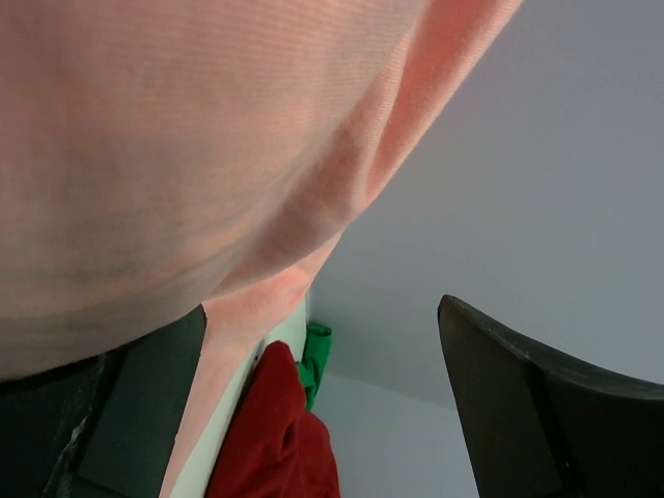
Input: Check whether the distance from the camera to the surface at <559, 196> is below 0.1m. Answer yes or no.
Output: No.
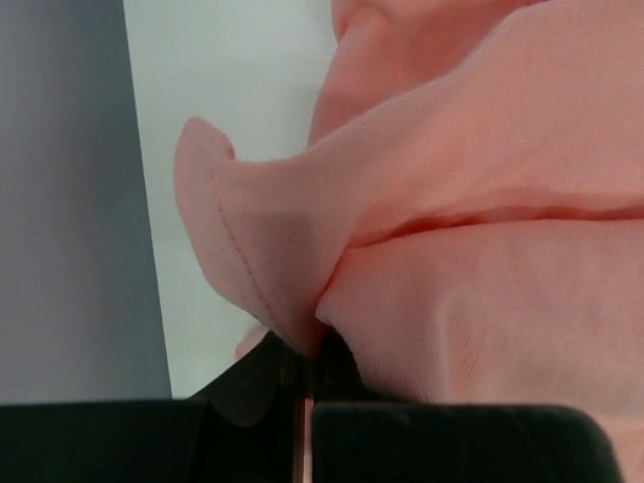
Input: Check whether the distance from the camera to the surface at <14, 254> is below 0.11m. Answer yes or no.
Output: No.
